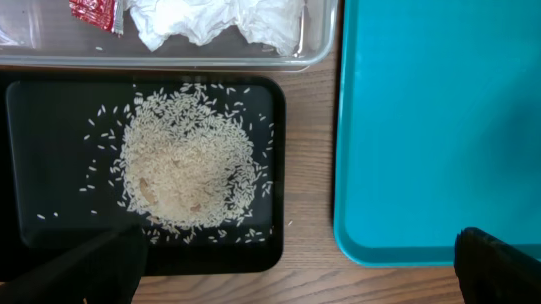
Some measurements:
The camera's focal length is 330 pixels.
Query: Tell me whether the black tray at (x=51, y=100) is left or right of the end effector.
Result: left
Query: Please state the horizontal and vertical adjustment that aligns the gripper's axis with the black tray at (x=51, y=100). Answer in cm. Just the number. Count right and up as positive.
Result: [-23.6, -4.0]
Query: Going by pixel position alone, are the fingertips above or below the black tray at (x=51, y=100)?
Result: below
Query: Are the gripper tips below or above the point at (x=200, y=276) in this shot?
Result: above
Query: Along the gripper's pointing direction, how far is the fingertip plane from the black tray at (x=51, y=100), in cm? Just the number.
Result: 21.2
